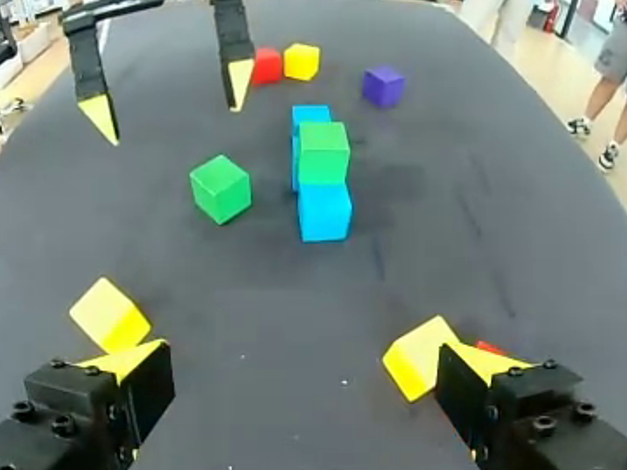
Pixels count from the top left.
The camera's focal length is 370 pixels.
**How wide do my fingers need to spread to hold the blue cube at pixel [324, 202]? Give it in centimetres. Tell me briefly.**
For the blue cube at pixel [324, 202], the width is 3.2 cm.

